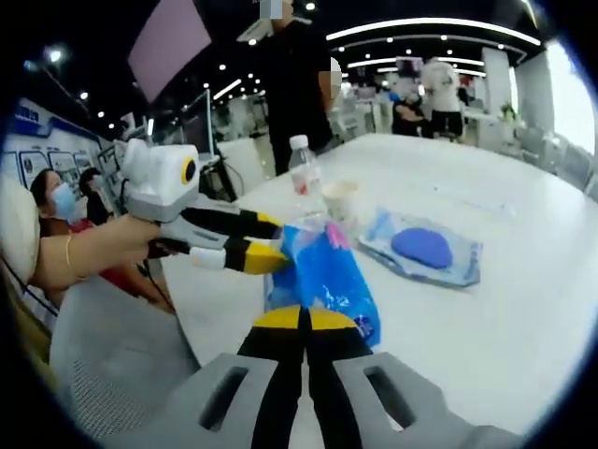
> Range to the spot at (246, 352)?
2.4 inches
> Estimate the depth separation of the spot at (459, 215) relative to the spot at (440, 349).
6.8 inches
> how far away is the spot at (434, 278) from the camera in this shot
8.9 inches
